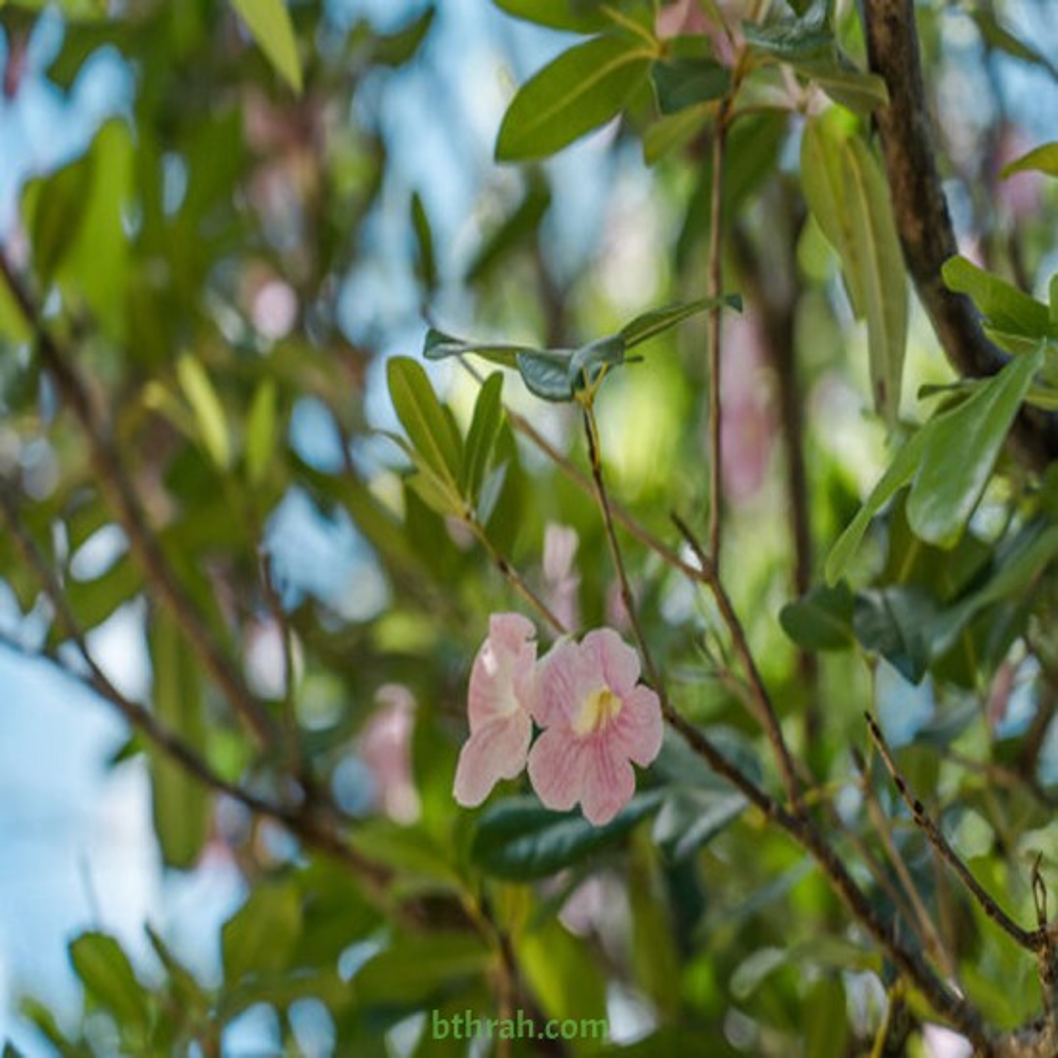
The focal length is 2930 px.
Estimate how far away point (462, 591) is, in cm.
184.3
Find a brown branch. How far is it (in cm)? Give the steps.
Location: (949, 853)
Endpoints: (864, 714), (1030, 951)
Span in the image = sqrt((1030 - 864)^2 + (951 - 714)^2) = 289 px
Actual span ≈ 11.1 cm
Depth = focal length * actual span / span in the image = 2930 * 11.1 / 289 = 112.5 cm
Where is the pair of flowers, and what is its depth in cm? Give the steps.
Location: (564, 714)
Endpoints: (470, 689), (656, 755)
Span in the image = sqrt((656 - 470)^2 + (755 - 689)^2) = 197 px
Actual span ≈ 8.2 cm
Depth = focal length * actual span / span in the image = 2930 * 8.2 / 197 = 122.0 cm
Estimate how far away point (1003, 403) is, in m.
1.101
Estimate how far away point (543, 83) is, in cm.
137.5
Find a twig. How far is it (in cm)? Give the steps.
Location: (749, 664)
Endpoints: (676, 514), (799, 810)
Span in the image = sqrt((799 - 676)^2 + (810 - 514)^2) = 321 px
Actual span ≈ 14.1 cm
Depth = focal length * actual span / span in the image = 2930 * 14.1 / 321 = 128.7 cm
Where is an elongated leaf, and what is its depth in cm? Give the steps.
Location: (878, 274)
Endpoints: (858, 139), (895, 420)
Span in the image = sqrt((895 - 858)^2 + (420 - 139)^2) = 283 px
Actual span ≈ 13.0 cm
Depth = focal length * actual span / span in the image = 2930 * 13.0 / 283 = 134.6 cm
